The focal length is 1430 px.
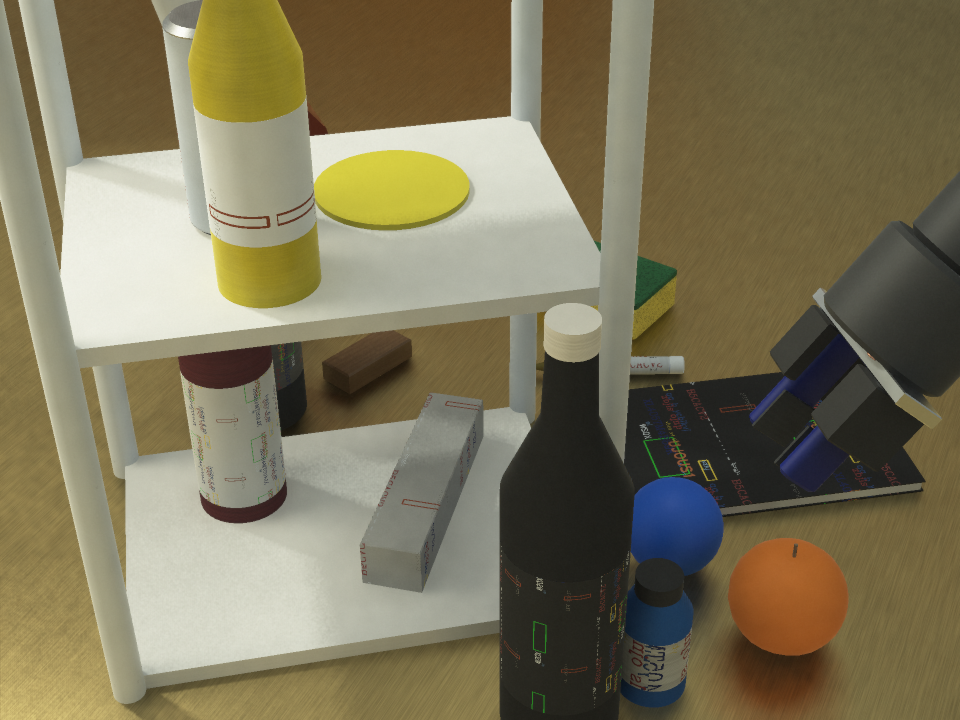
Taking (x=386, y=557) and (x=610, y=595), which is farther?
(x=386, y=557)

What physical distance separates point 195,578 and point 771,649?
0.395m

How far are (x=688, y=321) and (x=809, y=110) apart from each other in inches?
18.46

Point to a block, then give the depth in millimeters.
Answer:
(366,360), 1197 millimeters

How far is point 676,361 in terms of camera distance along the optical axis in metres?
1.203

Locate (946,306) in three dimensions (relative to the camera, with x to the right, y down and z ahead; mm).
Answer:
(181, -21, 554)

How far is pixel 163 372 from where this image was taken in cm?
122.0

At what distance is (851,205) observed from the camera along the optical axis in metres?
1.447

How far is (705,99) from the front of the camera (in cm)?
165.2

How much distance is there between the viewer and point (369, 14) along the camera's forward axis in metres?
1.871

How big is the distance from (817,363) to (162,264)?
0.411 m

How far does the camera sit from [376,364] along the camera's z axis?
1200mm

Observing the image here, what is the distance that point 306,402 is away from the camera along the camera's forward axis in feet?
3.861

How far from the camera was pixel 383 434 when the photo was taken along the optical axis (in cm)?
112.8

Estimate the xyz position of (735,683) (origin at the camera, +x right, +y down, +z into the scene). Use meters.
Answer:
(0.166, 0.211, 0.932)

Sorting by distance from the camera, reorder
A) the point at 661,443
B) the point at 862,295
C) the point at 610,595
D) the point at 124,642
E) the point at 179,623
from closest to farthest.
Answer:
1. the point at 862,295
2. the point at 610,595
3. the point at 124,642
4. the point at 179,623
5. the point at 661,443

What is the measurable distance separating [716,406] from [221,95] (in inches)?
22.08

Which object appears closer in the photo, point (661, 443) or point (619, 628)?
point (619, 628)
